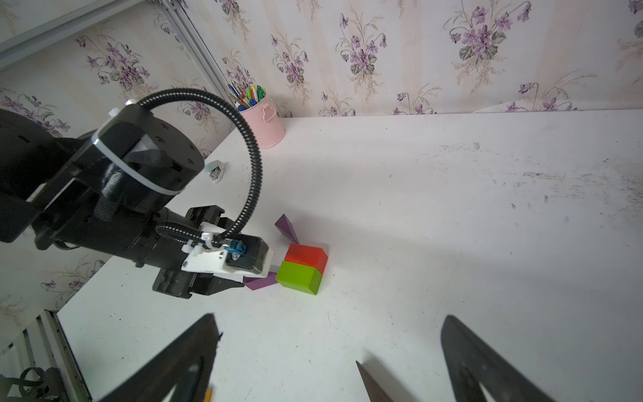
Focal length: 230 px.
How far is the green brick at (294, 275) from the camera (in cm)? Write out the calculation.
Real size ≈ 6.5 cm
Edges: (279, 271), (320, 282)
Size in pixels = sqrt((320 - 279)^2 + (282 - 271)^2) = 42 px
Distance = focal length * real size / size in pixels = 230 * 6.5 / 42 = 35.6 cm
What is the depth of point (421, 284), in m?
0.297
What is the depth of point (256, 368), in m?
0.301
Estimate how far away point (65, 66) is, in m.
0.517
